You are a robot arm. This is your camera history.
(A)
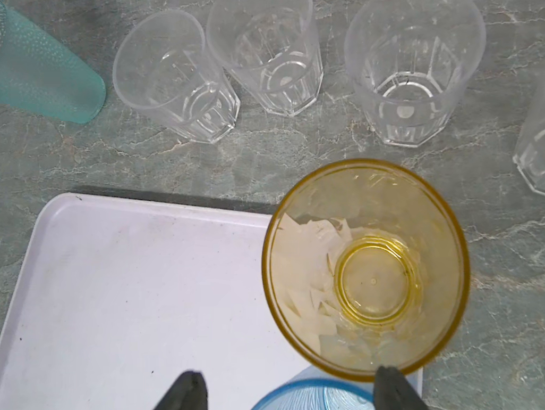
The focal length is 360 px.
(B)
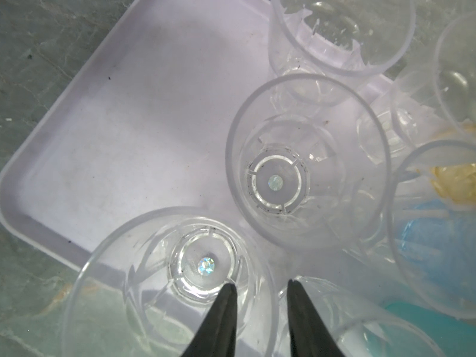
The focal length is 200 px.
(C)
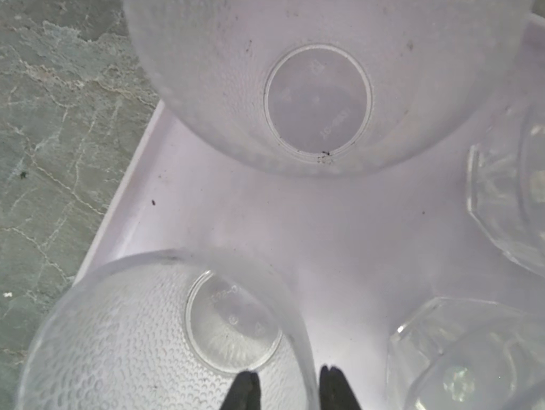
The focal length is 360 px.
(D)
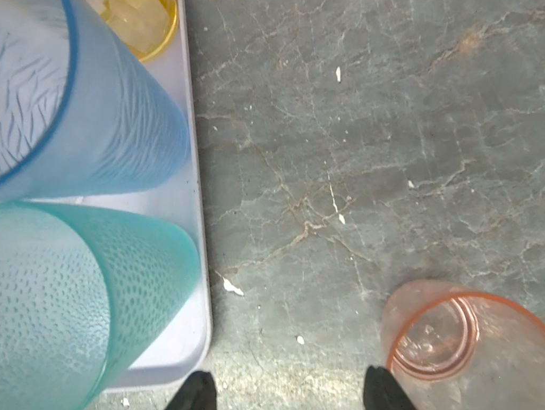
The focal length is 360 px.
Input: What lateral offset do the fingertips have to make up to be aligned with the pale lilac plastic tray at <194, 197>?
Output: left 5.8 cm
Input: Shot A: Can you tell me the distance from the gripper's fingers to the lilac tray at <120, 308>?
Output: 28.6 cm
